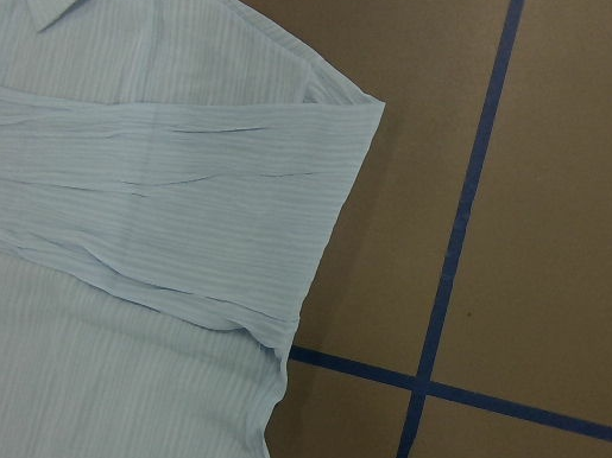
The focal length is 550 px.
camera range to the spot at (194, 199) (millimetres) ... 400
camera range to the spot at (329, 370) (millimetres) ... 386
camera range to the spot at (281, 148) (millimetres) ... 397
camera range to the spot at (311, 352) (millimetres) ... 388
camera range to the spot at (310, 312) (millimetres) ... 390
